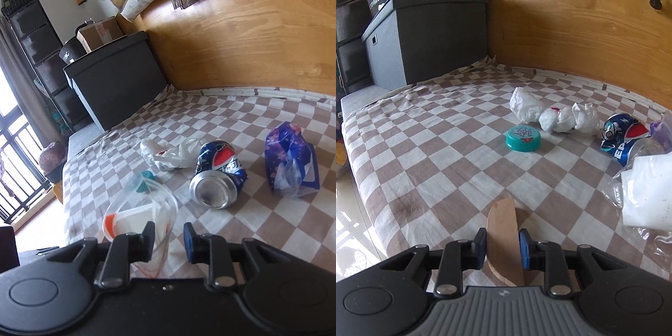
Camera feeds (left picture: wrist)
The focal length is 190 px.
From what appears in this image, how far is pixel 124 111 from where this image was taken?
30.81 inches

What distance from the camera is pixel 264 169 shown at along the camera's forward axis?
0.904 ft

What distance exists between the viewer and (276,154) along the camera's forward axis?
25.8 cm

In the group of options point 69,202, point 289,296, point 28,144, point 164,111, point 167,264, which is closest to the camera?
point 289,296

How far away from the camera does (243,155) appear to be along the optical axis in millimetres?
323

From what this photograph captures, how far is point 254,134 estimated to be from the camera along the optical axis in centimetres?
35.6

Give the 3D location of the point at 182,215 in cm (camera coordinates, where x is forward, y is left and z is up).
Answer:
(28.0, -2.2, -7.1)

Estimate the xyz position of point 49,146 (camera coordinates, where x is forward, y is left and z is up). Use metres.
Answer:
(1.552, 1.105, 0.216)

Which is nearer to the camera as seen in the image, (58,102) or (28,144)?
(58,102)

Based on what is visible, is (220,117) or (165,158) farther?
(220,117)

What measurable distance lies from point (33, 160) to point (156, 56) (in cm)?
193.3

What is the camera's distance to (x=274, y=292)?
43 mm

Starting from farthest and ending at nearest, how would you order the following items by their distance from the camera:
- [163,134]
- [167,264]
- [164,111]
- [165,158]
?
[164,111] > [163,134] > [165,158] > [167,264]

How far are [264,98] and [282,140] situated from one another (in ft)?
0.77

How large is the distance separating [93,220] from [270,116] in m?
0.44

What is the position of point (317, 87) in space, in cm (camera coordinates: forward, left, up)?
(29.6, -31.9, 17.9)

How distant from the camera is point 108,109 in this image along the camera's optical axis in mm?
749

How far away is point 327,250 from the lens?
0.14m

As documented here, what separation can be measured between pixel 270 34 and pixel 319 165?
1.007 feet

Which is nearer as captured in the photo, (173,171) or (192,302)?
(192,302)

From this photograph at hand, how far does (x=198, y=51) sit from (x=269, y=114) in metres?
0.33

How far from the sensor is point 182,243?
0.24 m
